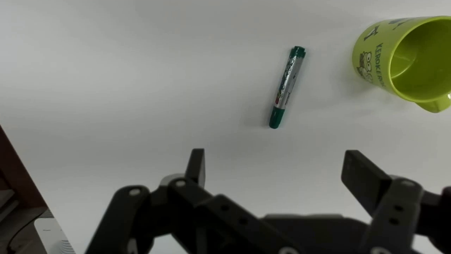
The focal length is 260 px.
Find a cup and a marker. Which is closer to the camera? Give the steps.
Cup: pixel (374, 56), depth ~ 29.7 cm
Marker: pixel (287, 86), depth ~ 35.9 cm
Compare the depths: 29.7 < 35.9
Closer: cup
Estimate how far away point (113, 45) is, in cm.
36.6
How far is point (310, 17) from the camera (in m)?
0.34
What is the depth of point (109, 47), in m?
0.37
